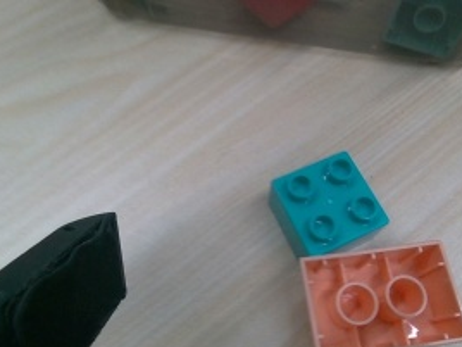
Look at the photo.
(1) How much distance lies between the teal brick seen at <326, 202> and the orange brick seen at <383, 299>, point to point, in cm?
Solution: It's about 3.7 cm.
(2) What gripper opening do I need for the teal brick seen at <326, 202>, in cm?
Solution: Something like 3.4 cm.
